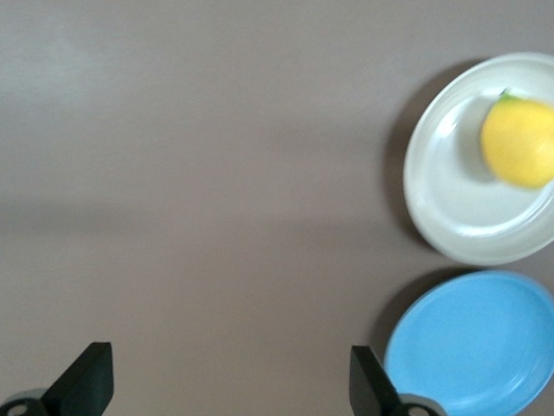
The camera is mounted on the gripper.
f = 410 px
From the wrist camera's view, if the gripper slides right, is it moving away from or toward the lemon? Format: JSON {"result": "toward"}
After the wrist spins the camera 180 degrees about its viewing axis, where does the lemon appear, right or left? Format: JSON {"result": "left"}
